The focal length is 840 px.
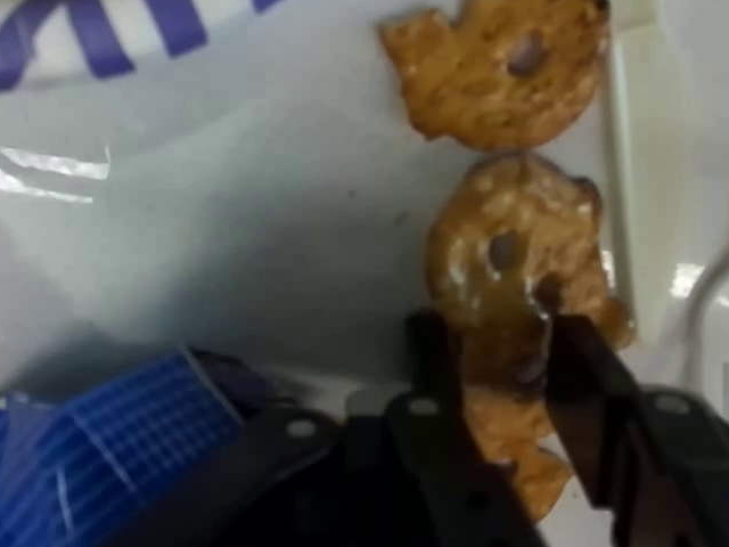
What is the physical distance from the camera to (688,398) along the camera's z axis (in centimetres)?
13.7

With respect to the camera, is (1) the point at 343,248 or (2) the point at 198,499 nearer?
(2) the point at 198,499

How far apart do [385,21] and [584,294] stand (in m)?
0.068

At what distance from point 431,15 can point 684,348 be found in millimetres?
95

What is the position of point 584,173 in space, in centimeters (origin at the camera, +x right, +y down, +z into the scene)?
(4.5, -2.0, 17.1)

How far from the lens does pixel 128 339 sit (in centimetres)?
16.4

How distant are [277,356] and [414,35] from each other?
68mm

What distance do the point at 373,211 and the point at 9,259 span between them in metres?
0.069

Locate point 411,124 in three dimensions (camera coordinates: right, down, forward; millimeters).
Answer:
(9, -28, 159)

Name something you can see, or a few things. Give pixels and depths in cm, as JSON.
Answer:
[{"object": "blue bag", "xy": [65, 462], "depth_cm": 12.3}]

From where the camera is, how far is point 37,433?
0.124m

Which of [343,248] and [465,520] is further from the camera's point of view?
[343,248]

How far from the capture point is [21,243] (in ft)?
0.504

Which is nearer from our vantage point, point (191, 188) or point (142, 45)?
point (142, 45)

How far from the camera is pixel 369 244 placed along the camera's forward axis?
16.7 cm

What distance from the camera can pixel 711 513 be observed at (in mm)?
99

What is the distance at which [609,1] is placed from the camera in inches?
6.25

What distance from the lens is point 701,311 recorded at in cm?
18.6
